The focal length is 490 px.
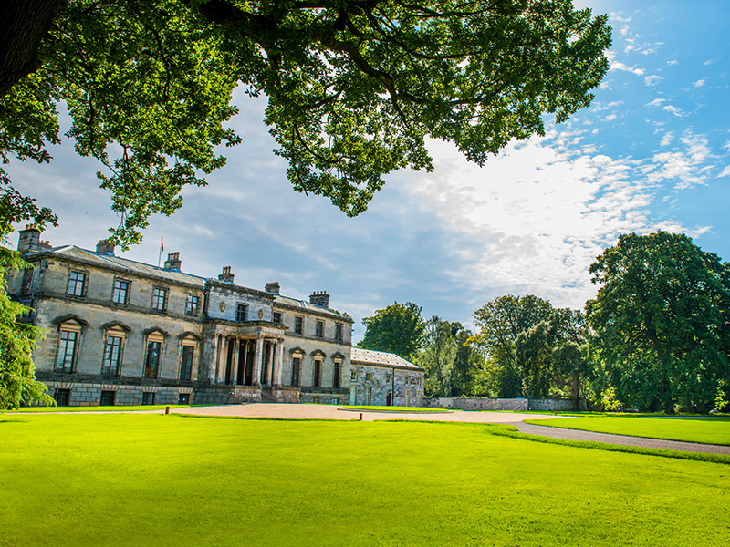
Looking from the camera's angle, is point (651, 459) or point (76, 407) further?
point (76, 407)

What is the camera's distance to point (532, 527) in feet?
16.9

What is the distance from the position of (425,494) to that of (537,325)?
6331 cm

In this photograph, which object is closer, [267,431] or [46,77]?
[46,77]

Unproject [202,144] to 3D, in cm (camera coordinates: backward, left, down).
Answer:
(-1299, 428, -339)

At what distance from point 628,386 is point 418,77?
4599 cm

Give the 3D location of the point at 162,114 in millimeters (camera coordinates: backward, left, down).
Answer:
(-12555, 5130, -4042)

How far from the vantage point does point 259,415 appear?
82.6 ft

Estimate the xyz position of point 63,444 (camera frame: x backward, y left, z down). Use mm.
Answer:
(-10641, 6488, 3681)

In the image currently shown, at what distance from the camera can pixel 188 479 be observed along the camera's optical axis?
7.23 m

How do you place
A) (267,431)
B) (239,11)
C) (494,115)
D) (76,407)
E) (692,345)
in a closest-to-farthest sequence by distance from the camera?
(239,11)
(494,115)
(267,431)
(76,407)
(692,345)

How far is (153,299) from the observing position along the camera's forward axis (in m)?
41.7

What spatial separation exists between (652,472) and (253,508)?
743cm

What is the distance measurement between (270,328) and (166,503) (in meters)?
41.7

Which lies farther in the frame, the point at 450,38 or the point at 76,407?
the point at 76,407

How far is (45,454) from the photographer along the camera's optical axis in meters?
9.09

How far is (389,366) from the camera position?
6512 cm

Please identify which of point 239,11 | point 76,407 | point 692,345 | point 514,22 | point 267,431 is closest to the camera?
point 239,11

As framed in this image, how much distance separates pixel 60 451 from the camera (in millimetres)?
9516

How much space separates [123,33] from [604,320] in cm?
5159

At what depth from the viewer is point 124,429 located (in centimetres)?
1468

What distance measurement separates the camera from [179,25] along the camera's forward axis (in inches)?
432

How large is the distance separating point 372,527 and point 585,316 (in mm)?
58283
